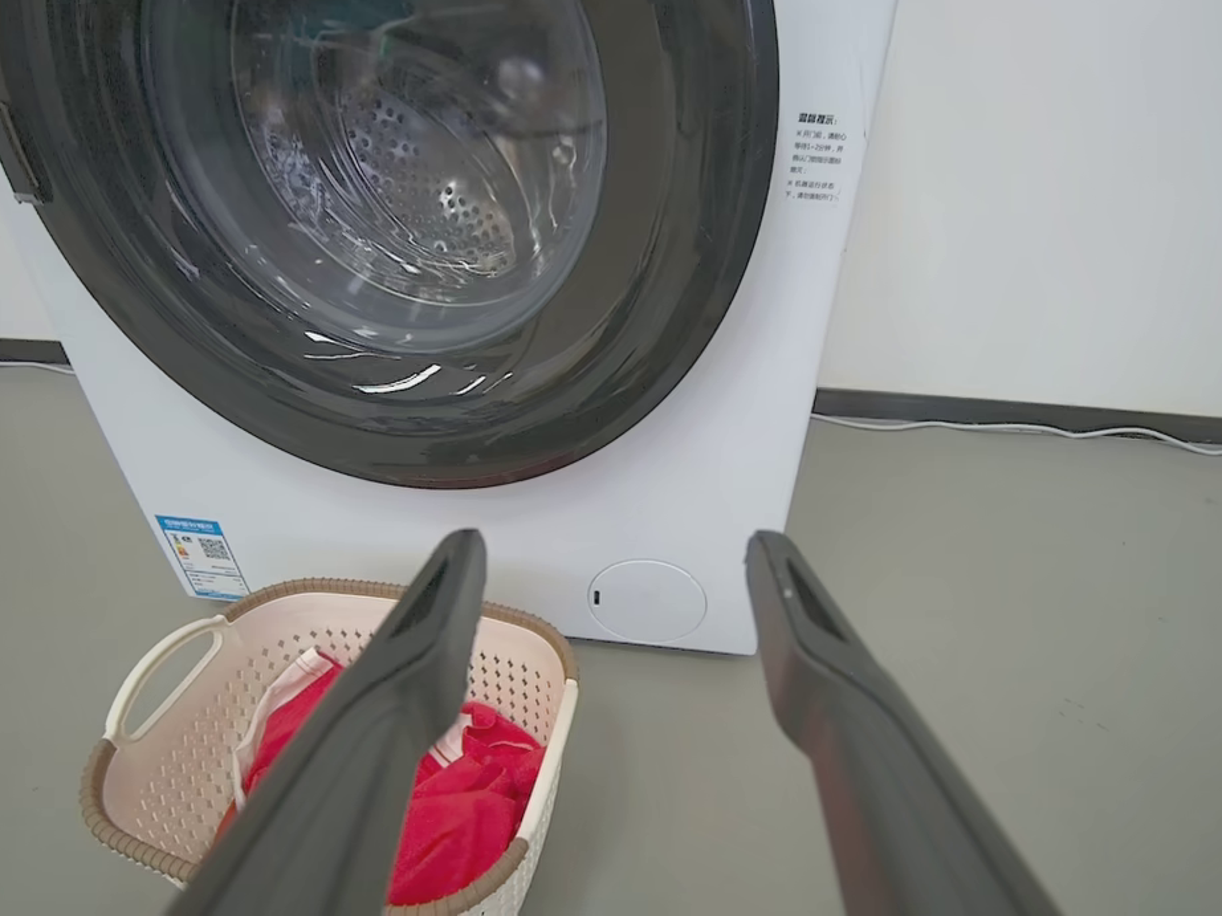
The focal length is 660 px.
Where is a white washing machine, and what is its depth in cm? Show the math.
Position in the image: (431, 222)
Edges: (48, 307), (829, 307)
Size in pixels = 829 - 48 = 781 px
True size ~ 54.7 cm
Distance = focal length * true size / size in pixels = 660 * 54.7 / 781 = 46.2 cm
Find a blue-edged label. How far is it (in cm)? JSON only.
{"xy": [202, 553], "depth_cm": 62.4}
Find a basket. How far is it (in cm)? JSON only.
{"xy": [155, 778], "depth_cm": 43.9}
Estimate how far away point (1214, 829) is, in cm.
44.8
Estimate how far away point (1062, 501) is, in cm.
77.4
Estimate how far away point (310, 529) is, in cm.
58.2
